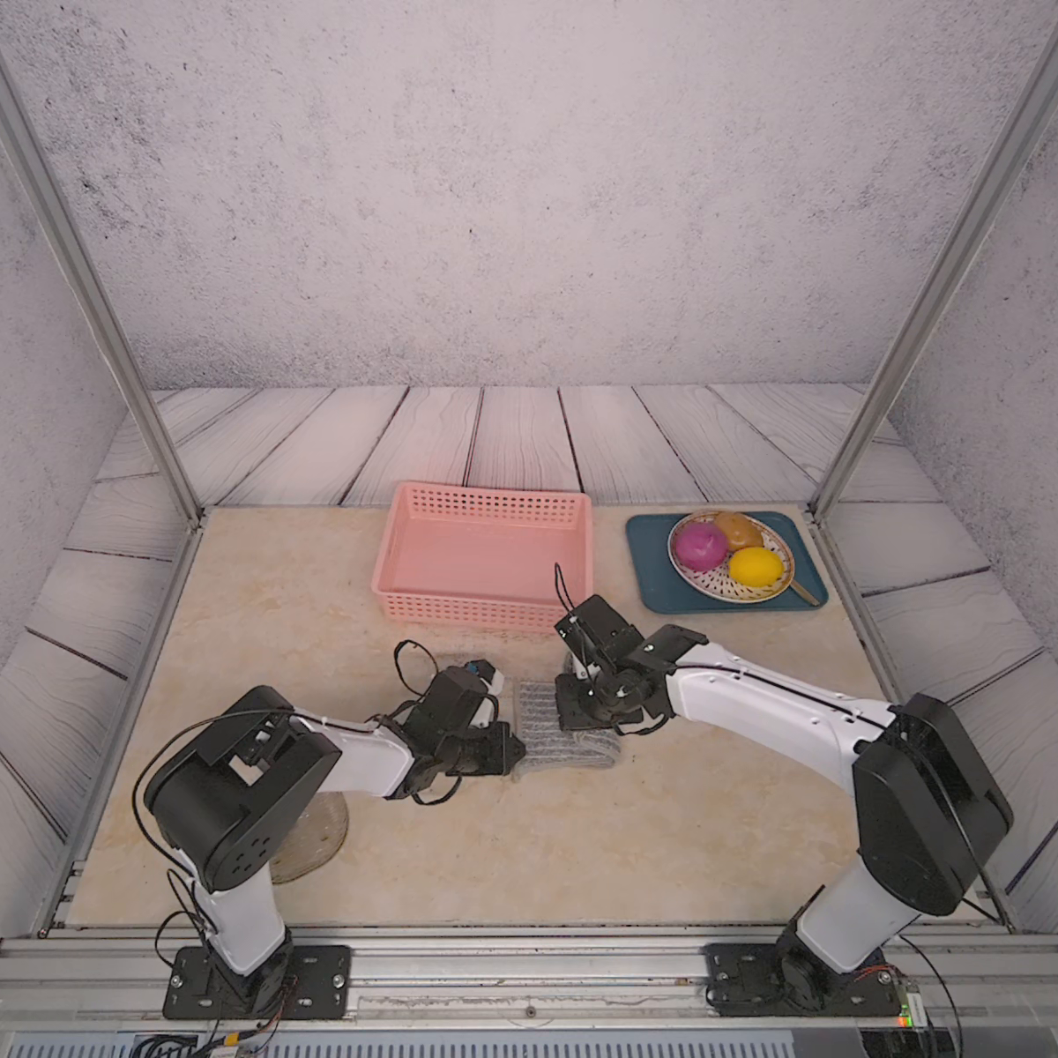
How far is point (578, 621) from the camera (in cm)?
71.1
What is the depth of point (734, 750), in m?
0.937
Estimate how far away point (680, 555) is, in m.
1.116
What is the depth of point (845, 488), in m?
1.205
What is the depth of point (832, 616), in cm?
108.4
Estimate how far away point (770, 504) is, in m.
1.263
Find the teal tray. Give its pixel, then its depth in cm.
(647, 536), 117.7 cm
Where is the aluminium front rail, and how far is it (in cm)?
(595, 983), 75.7 cm
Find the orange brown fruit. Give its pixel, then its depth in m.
(737, 530), 1.118 m
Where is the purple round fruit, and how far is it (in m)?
(697, 544), 1.089 m
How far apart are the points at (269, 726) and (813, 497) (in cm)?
111.0
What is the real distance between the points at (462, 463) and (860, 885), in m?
0.852
